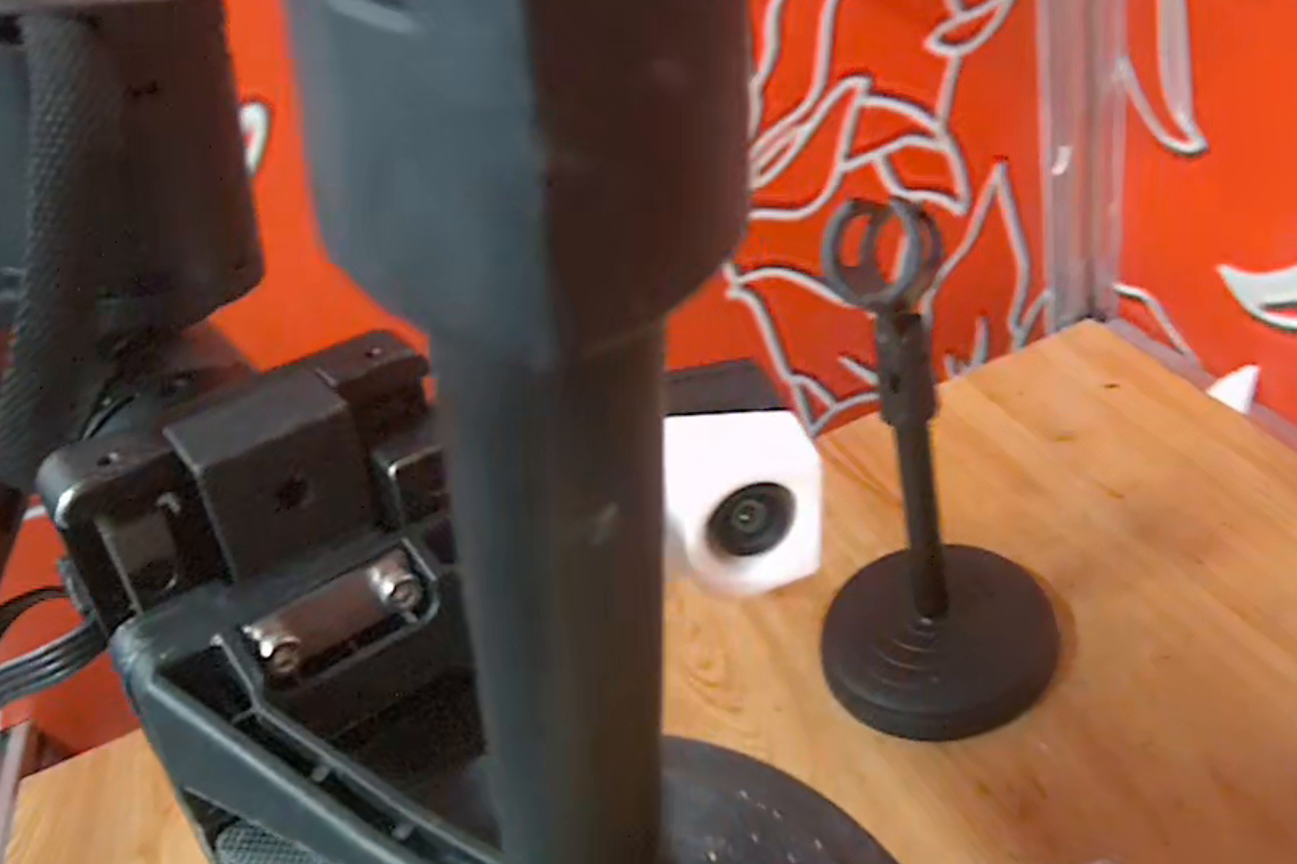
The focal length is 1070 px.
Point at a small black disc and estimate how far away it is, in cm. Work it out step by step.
Location: (936, 681)
Edge pixels: (824, 660), (1058, 627)
Size in pixels = √((1058 - 824)² + (660 - 627)²) = 236 px
True size ≈ 11.2 cm
Distance from the camera = focal length × true size / size in pixels = 1070 × 11.2 / 236 = 50.8 cm
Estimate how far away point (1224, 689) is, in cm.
48.2
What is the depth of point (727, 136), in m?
0.066
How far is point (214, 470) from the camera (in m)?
0.178
